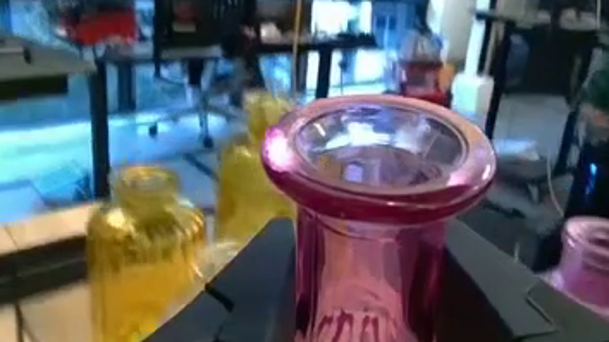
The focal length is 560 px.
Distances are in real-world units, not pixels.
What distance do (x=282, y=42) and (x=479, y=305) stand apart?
103.44 inches

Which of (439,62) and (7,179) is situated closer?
(7,179)

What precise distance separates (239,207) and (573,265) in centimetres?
18.6

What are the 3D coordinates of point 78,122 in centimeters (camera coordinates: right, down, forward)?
(-146.9, -31.5, 358.9)

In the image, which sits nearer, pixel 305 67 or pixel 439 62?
pixel 305 67

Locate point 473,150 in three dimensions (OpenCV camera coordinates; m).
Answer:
(0.027, -0.003, 0.088)

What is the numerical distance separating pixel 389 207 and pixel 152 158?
3.334 metres

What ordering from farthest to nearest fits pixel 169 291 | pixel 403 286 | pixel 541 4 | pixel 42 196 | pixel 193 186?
pixel 541 4 > pixel 193 186 > pixel 42 196 > pixel 169 291 > pixel 403 286

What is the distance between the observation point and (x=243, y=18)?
7.836ft

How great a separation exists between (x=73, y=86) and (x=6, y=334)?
2.038 ft

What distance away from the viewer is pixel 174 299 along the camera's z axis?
0.278 m

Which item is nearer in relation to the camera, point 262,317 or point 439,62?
point 262,317

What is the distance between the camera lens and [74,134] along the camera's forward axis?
3474 mm

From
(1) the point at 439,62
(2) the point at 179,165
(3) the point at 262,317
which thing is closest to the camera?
(3) the point at 262,317

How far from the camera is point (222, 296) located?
7.3 cm

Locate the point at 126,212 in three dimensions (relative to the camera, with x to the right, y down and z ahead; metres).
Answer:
(-0.088, 0.020, 0.276)

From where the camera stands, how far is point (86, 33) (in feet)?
7.837

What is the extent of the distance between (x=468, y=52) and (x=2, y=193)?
3.529 m

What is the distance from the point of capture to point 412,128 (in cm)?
9.6

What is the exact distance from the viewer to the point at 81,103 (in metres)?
3.559

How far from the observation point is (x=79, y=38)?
2.374 m

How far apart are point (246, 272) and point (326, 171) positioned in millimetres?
20

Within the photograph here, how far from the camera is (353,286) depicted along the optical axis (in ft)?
0.287
